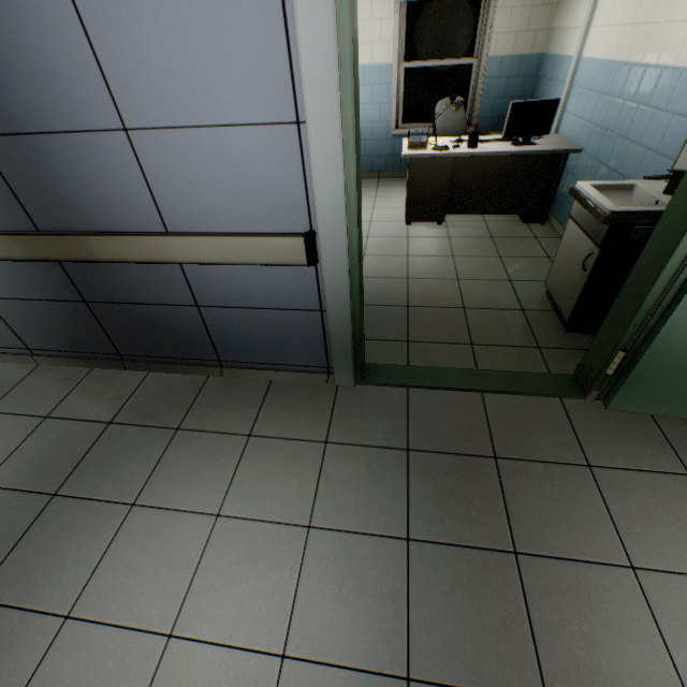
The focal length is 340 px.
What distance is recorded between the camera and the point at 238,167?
162 cm

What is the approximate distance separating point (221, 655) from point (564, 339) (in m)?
2.91

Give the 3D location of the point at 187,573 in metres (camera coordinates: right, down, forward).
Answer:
(-0.74, 1.10, 1.64)

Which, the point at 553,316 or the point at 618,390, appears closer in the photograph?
the point at 618,390

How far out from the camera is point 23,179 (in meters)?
1.81

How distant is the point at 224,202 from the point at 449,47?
5406 millimetres

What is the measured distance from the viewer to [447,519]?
1.76 meters

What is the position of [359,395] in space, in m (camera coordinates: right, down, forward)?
(0.11, 0.36, 2.41)

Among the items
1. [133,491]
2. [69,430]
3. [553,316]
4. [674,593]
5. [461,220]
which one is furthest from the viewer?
[461,220]

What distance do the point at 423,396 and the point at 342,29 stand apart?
1956mm

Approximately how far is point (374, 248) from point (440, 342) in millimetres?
1800

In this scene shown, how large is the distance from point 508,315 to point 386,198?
3.24 metres

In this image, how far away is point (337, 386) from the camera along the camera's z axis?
97.6 inches

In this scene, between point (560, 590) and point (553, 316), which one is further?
point (553, 316)

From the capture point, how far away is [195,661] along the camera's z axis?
55.1 inches

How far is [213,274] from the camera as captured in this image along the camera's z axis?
2035mm

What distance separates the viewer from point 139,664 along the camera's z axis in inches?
55.2

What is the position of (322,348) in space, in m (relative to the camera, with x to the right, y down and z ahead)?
(-0.14, 0.03, 2.31)

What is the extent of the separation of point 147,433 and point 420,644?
1931 millimetres

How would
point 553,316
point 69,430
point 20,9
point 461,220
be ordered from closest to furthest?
point 20,9, point 69,430, point 553,316, point 461,220

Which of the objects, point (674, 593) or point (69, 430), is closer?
point (674, 593)

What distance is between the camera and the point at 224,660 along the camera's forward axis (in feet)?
4.58

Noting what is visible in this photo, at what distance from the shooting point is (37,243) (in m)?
2.00
